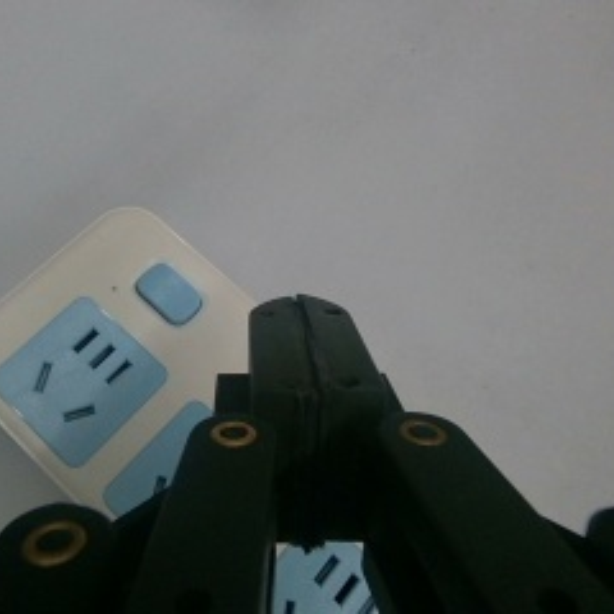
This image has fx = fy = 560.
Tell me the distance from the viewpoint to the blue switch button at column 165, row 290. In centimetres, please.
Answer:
15.4
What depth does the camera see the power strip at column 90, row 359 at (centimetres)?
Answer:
14.6
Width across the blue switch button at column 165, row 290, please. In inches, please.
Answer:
0.4
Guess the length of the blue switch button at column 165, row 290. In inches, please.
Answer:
0.7
